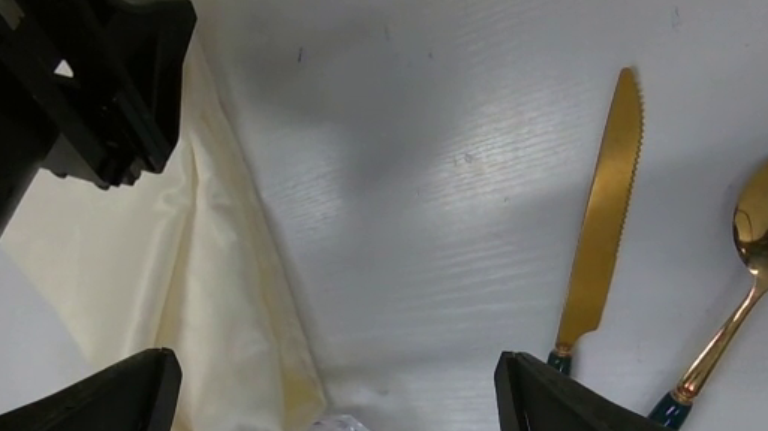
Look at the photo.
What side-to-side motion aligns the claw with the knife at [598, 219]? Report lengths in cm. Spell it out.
right by ten centimetres

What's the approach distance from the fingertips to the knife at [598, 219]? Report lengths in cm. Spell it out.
nine centimetres

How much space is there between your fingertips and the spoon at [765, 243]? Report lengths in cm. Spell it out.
sixteen centimetres

